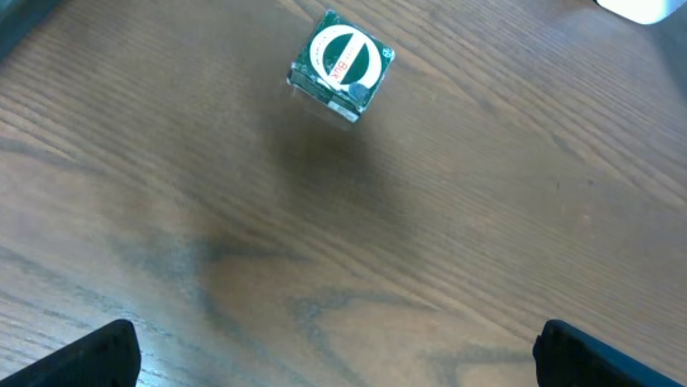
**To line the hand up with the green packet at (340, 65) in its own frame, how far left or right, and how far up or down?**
right by 0.4 centimetres; up by 2.8 centimetres

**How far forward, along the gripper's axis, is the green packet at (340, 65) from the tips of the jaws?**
24.2 centimetres

